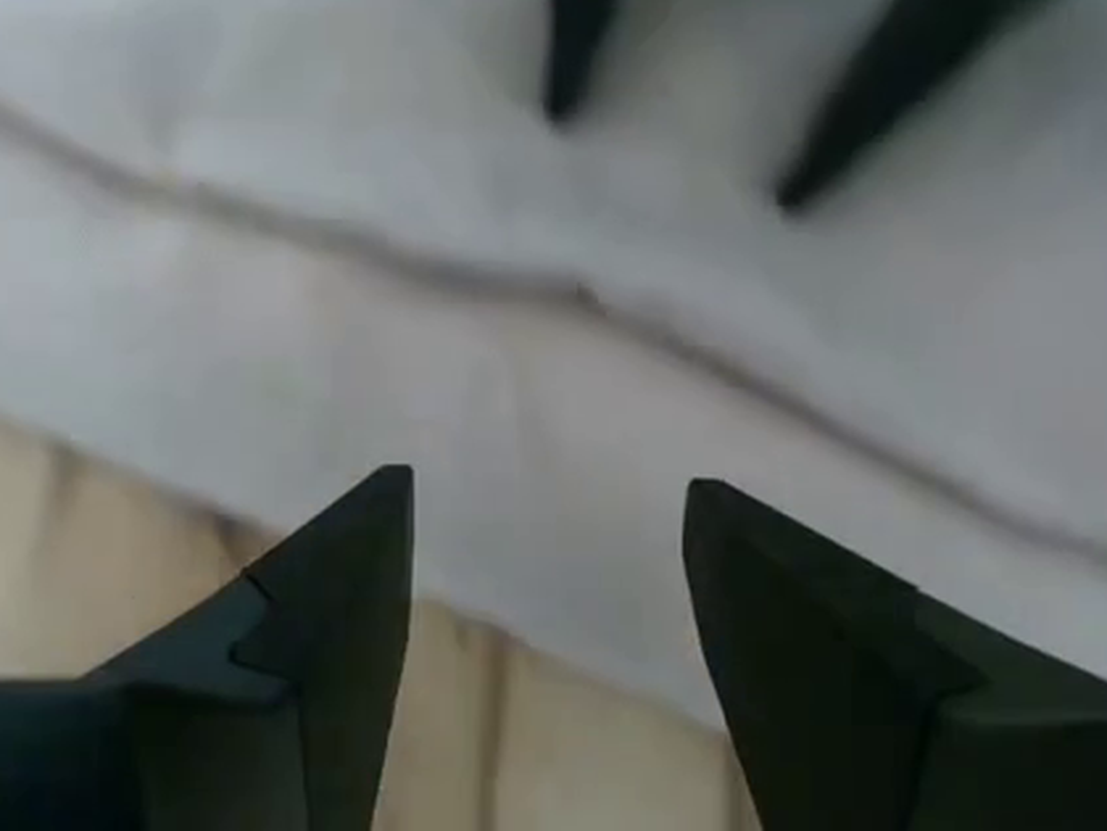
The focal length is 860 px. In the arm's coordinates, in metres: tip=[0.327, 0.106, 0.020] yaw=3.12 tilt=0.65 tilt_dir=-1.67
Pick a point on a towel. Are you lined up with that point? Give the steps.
Towel: at (423, 331)
Going straight down, the gripper lands at: (530, 524)
Error right in the image ≈ -0.018 m
Error up in the image ≈ 0.031 m
Image right, in the arm's axes = (cos(yaw), sin(yaw)) = (cos(3.12), sin(3.12)) = (-1.000, 0.022)
Image up, in the arm's axes = (-sin(yaw), cos(yaw)) = (-0.022, -1.000)
Move = error right × image right + error up × image up = -0.018 × (-1.000, 0.022) + 0.031 × (-0.022, -1.000) = (0.017, -0.031) m
New position = tip + move = (0.327, 0.106) + (0.017, -0.031) = (0.344, 0.075) m
Length of the move = √(0.017² + (-0.031)²) = 0.035 m
Lined up (within 0.02 m)? 0.035 ≥ 0.02, so no
